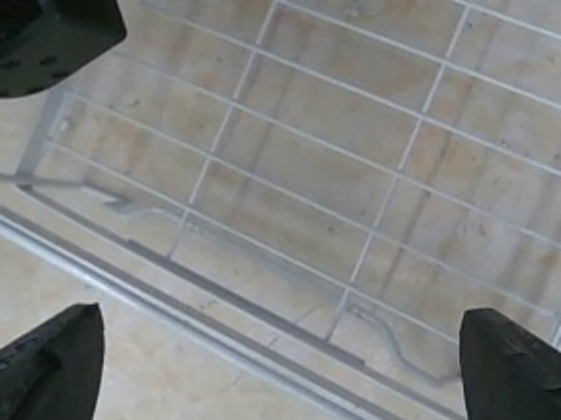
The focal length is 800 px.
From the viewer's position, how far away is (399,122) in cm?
38.9

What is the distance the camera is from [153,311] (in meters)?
0.277

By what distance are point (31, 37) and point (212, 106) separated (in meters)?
0.159

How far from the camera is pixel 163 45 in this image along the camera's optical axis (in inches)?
17.00

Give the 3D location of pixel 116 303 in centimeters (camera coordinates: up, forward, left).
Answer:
(-5.0, 43.2, 8.8)

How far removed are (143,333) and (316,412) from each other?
0.333 feet

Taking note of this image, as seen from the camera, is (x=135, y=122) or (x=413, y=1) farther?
(x=135, y=122)

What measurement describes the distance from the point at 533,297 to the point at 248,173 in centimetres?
15.2

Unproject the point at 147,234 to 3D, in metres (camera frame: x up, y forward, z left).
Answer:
(-0.013, 0.429, 0.071)

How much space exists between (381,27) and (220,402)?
0.207m

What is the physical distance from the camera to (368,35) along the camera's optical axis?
1.291 feet

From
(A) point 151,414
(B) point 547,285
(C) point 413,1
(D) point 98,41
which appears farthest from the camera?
(A) point 151,414

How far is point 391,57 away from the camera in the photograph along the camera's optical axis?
39.2cm

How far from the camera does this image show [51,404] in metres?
0.116

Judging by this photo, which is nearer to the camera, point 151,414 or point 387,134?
point 387,134

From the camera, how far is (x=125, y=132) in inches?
17.17

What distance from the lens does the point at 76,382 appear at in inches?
5.10

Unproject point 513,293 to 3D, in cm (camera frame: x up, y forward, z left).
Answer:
(-3.9, 36.7, -10.8)

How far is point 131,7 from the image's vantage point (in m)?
0.440

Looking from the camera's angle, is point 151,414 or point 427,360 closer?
point 427,360

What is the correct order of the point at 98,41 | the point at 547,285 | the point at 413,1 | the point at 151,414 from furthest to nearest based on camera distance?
1. the point at 151,414
2. the point at 413,1
3. the point at 547,285
4. the point at 98,41

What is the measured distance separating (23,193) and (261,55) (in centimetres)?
15.8
